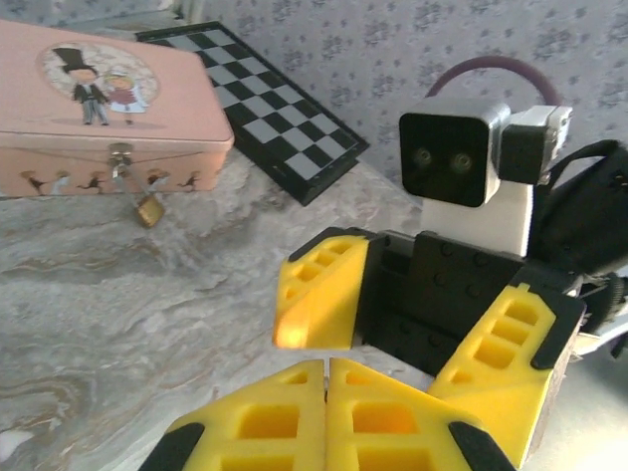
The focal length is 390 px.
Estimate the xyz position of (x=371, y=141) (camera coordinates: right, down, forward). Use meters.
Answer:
(0.112, -0.182, 0.759)

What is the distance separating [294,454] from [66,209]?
0.442 meters

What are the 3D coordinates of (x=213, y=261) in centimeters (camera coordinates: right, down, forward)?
(-11.5, 3.0, 44.8)

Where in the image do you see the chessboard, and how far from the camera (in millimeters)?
[279,111], 609 millimeters

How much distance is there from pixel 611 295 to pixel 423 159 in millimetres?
183

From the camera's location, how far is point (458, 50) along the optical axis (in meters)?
0.605

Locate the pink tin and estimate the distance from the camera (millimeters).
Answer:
(95, 125), 382 millimeters

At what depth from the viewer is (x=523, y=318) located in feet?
0.449

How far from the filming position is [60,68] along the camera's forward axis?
408mm

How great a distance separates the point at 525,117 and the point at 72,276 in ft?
1.291

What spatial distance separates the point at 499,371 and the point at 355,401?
0.217 ft

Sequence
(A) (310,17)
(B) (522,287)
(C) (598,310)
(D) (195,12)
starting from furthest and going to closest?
(D) (195,12)
(A) (310,17)
(C) (598,310)
(B) (522,287)

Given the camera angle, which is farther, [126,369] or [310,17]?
[310,17]

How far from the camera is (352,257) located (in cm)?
17.7

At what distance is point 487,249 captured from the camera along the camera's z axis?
0.181 m

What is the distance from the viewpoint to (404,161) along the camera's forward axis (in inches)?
7.22

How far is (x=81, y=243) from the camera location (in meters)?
0.395

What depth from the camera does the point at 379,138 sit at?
2.455 feet

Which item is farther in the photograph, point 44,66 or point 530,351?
point 44,66
